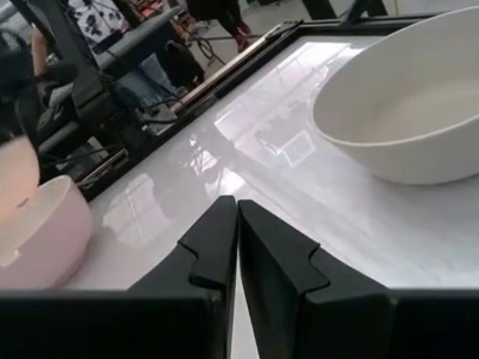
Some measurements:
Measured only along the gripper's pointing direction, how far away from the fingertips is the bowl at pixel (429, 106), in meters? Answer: 0.256 m
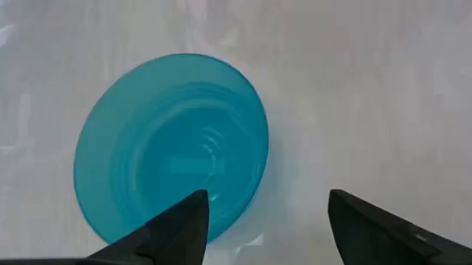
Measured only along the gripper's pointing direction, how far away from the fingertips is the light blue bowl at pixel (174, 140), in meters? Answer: 0.081 m
